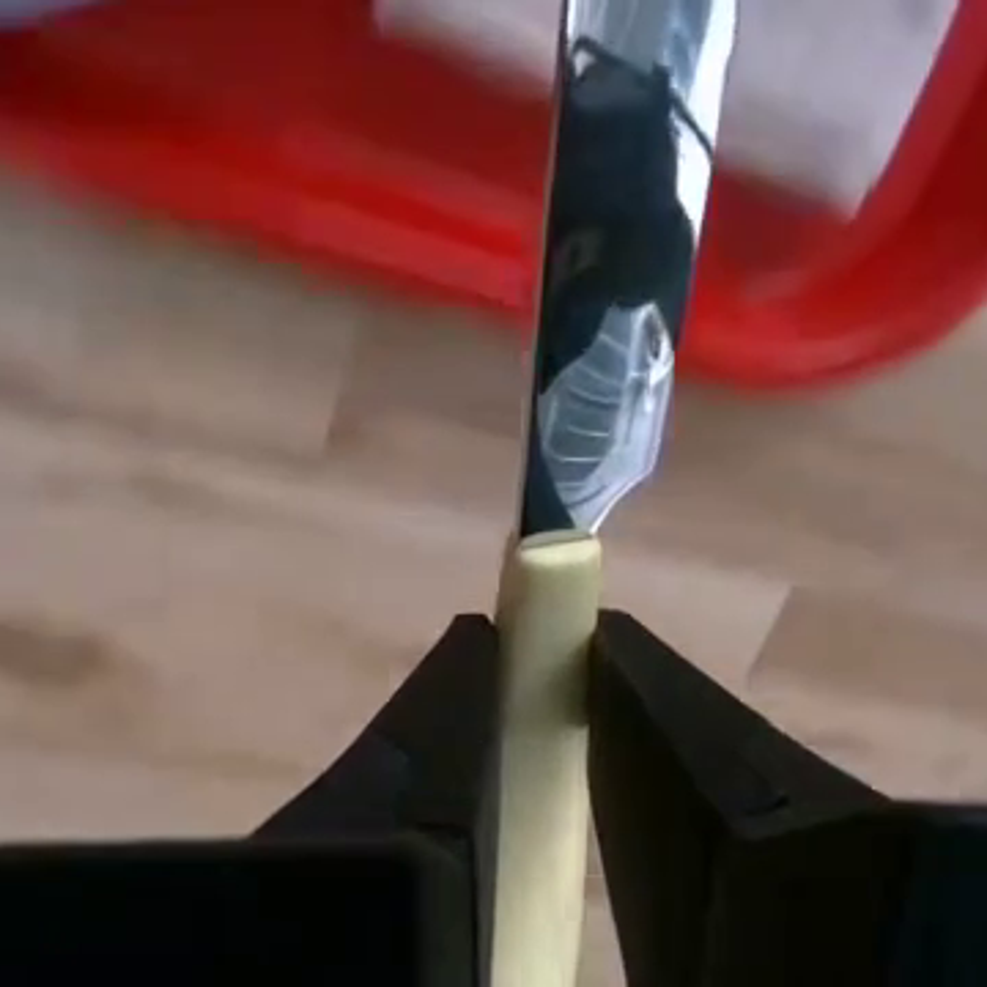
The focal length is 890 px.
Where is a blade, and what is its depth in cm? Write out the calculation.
Position in the image: (642, 45)
Edges: (543, 259), (691, 272)
Apparent span = sqrt((691 - 543)^2 + (272 - 259)^2) = 149 px
Real span ≈ 1.3 cm
Depth = focal length * real span / apparent span = 890 * 1.3 / 149 = 7.8 cm
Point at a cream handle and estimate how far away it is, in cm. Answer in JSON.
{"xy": [552, 574], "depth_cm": 8.8}
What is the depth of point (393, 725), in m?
0.074
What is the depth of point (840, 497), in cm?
25.7
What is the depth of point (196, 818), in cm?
26.6
